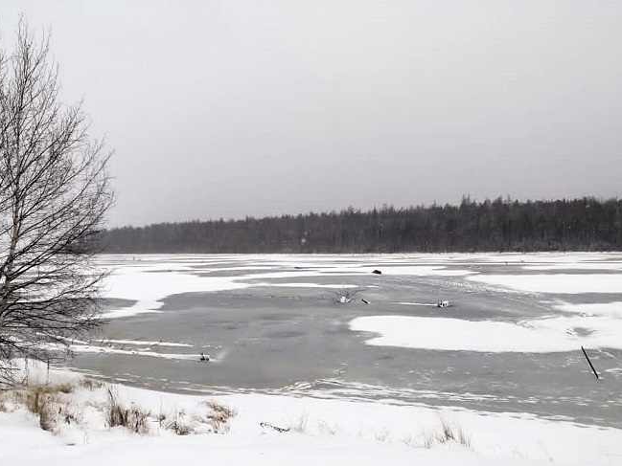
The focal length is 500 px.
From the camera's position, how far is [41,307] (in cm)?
845

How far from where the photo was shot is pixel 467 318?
58.7ft

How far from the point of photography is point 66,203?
27.4 feet

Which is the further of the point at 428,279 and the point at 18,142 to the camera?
the point at 428,279

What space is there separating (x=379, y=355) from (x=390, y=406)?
13.5 ft

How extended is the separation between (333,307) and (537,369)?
35.5 ft

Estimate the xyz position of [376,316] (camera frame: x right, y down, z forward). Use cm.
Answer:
(246, 315, 1869)

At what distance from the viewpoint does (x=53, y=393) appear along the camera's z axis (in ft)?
27.7

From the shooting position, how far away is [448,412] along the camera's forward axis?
8.24 meters

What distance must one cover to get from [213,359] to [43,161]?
21.1ft

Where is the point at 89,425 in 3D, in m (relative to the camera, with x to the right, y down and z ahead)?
(-2.90, 2.53, 6.45)

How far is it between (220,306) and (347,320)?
21.3 ft

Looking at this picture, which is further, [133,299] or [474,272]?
[474,272]

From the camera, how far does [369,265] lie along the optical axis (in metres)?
50.2

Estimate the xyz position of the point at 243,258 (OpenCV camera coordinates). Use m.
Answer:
(-10.30, 3.98, 75.89)

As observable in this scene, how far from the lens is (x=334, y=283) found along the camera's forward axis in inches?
1206

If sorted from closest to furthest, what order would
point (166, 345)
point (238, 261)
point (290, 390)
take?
1. point (290, 390)
2. point (166, 345)
3. point (238, 261)

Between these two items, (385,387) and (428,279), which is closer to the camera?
(385,387)

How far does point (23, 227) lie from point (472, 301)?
18.6m

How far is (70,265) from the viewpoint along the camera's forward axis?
8515 millimetres

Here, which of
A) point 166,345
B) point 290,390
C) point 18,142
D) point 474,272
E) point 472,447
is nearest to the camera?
point 472,447

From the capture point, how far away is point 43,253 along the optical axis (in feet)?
26.6

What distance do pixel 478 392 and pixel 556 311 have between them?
1129cm
